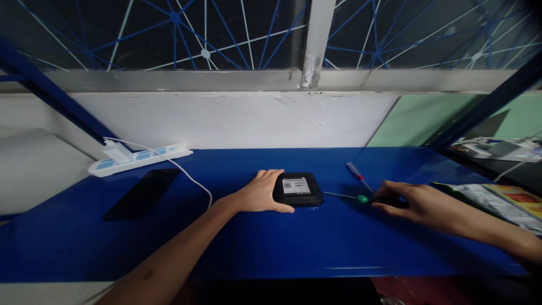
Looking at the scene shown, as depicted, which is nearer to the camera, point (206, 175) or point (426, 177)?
point (206, 175)

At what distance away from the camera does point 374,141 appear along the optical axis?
0.498 metres

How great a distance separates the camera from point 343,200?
0.950ft

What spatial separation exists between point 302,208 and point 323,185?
12.1cm

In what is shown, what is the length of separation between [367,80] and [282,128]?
13.63 inches

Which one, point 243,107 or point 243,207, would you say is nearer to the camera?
point 243,207

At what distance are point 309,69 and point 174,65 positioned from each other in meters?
0.377

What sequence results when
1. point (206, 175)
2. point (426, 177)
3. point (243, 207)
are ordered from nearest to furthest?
1. point (243, 207)
2. point (206, 175)
3. point (426, 177)

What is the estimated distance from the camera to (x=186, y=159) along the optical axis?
0.444 m

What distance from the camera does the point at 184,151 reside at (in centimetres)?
44.6

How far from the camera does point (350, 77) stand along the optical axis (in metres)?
0.427

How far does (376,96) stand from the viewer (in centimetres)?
39.6

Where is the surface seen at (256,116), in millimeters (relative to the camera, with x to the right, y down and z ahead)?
(-62, -141, 411)

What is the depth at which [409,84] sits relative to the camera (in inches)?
17.09

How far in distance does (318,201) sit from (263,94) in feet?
1.221

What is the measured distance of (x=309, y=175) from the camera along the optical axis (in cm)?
33.9

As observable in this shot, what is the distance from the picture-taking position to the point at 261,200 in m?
0.257

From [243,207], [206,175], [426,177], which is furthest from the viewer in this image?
[426,177]

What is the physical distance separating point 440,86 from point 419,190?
0.535 metres

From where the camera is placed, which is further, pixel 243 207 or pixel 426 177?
pixel 426 177

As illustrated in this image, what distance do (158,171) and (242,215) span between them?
42.2cm

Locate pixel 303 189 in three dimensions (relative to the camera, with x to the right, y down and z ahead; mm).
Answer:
(59, 114, 299)

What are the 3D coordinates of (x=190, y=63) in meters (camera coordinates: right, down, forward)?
(-0.239, -0.319, 0.368)
